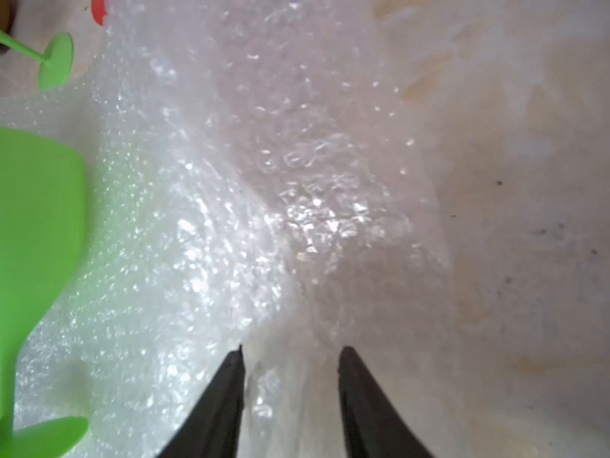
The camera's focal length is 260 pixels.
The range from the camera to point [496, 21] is 12.8 centimetres.
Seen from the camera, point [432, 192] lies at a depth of 13.0 centimetres.
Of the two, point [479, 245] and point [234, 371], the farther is point [479, 245].
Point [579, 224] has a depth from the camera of 11.2 centimetres.
